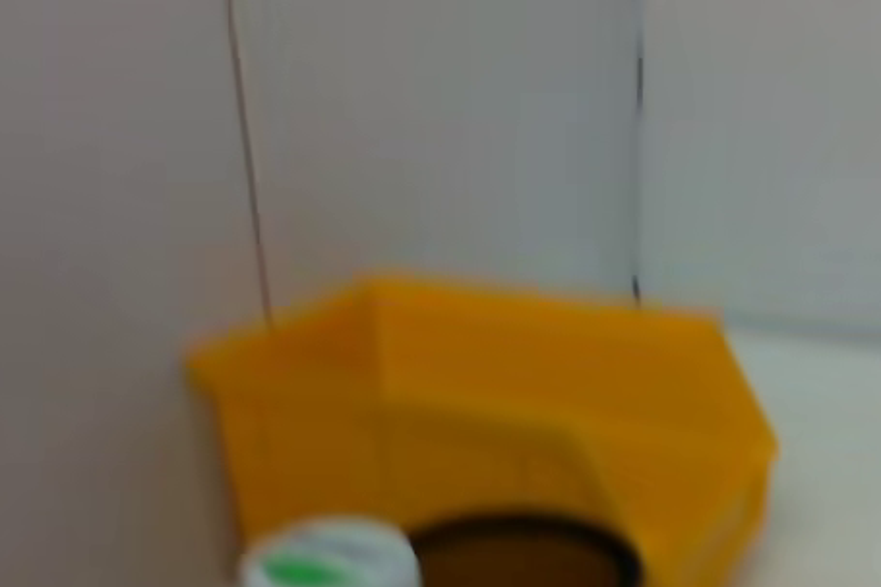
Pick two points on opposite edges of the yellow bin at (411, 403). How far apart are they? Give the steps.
True span ≈ 24.8 cm
Edges: (215, 342), (759, 523)
Apparent span = √((759 − 215)² + (523 − 342)²) = 573 px
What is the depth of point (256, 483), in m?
0.51
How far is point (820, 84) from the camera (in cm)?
77.5
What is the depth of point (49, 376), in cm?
43.7
